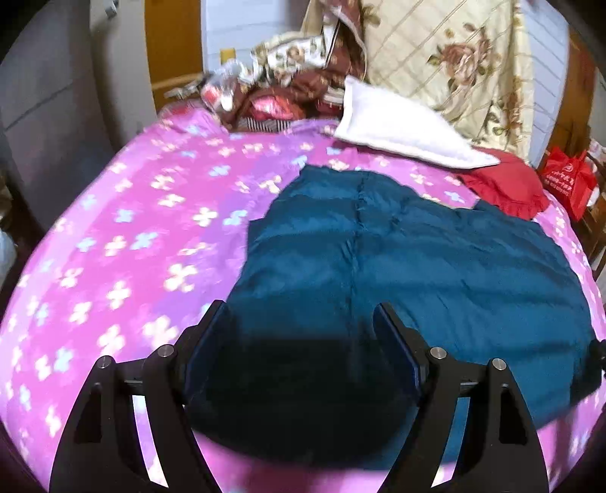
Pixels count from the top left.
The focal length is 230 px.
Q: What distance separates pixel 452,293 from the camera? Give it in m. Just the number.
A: 0.145
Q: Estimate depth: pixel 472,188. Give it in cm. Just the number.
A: 41.3
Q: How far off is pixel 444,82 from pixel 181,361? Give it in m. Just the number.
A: 0.938
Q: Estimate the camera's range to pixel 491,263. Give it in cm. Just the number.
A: 16.1
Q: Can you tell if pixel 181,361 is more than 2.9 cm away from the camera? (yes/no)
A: Yes.
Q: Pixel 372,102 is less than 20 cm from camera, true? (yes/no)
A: No.
